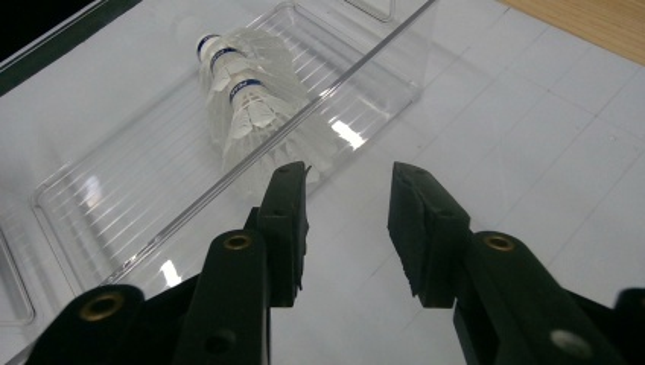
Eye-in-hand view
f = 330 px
line length the spot at (487, 122) to the spot at (203, 350) (mm): 212
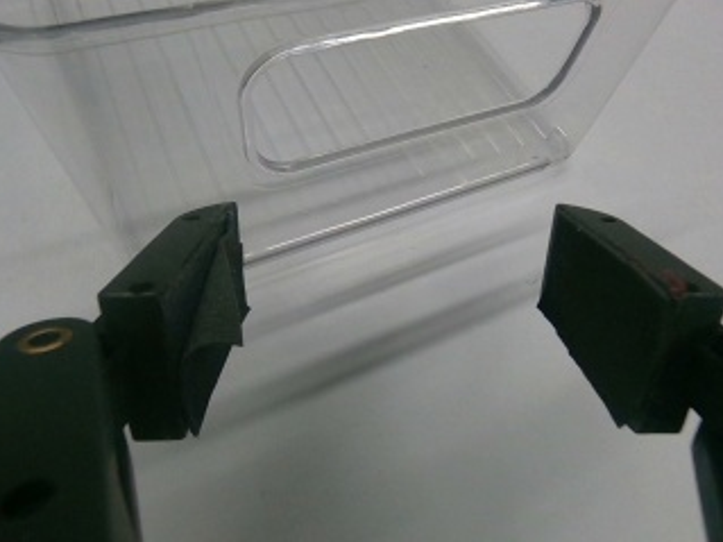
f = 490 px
line length the spot at (445, 196) to the spot at (177, 384) (mm): 114
